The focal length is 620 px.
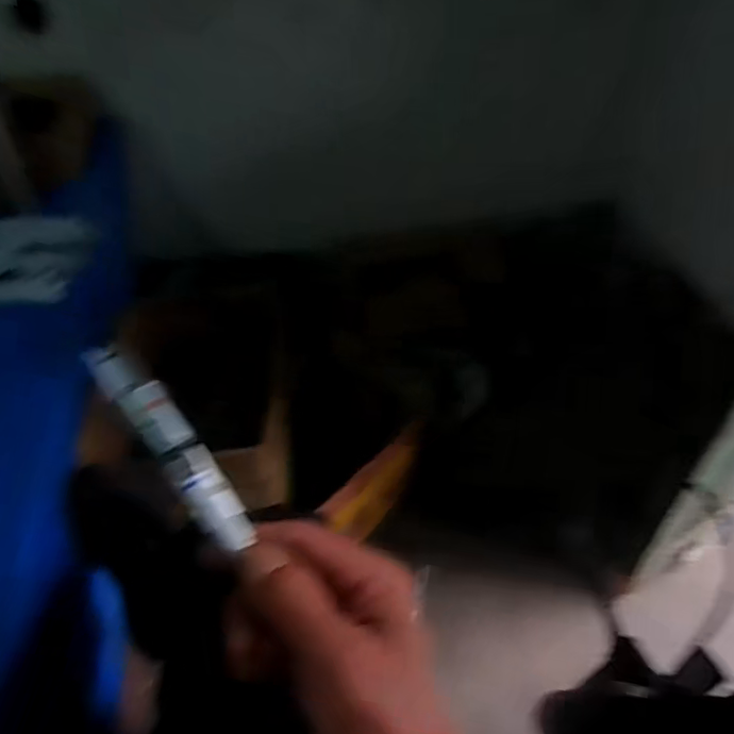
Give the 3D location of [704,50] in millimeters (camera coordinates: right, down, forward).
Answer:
(646, -604, 1241)

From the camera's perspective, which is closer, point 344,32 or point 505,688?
point 505,688

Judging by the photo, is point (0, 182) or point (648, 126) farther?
point (648, 126)

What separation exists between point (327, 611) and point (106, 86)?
1.23m

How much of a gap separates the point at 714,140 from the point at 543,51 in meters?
0.40

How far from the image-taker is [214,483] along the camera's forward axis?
27.5cm

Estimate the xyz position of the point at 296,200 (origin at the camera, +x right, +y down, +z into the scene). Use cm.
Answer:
(-15.8, -36.6, 138.4)

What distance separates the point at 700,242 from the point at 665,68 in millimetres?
366

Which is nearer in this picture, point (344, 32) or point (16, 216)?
point (16, 216)

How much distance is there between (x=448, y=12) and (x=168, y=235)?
723 millimetres

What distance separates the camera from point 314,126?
1.35 meters

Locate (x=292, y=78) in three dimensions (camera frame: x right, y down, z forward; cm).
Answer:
(-15.6, -59.4, 130.7)

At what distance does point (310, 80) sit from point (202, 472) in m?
1.23

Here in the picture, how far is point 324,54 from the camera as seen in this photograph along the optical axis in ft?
4.25

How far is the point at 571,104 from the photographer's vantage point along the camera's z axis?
1332mm

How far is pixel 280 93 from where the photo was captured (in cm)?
131.3

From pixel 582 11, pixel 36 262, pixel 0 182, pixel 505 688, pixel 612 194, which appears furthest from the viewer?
pixel 612 194

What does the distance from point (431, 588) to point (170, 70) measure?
1156mm

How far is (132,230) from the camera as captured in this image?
1277 millimetres

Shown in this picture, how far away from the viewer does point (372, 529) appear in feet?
3.98

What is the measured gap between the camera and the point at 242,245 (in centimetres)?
138.2

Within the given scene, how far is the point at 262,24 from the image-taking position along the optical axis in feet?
4.08

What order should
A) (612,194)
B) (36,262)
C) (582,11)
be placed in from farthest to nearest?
(612,194), (582,11), (36,262)
